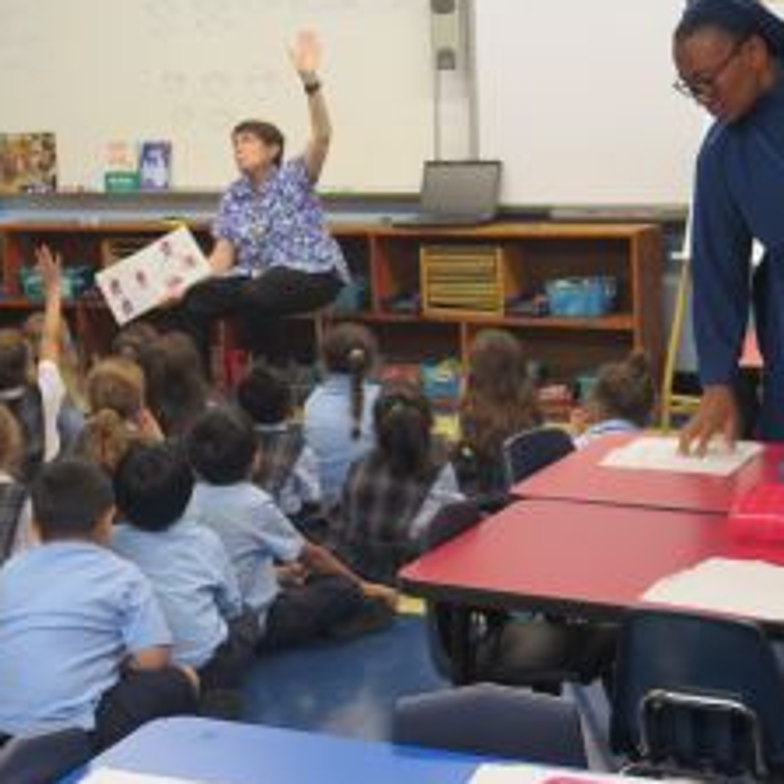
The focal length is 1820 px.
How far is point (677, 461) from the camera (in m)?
3.511
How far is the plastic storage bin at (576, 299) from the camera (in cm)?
784.4
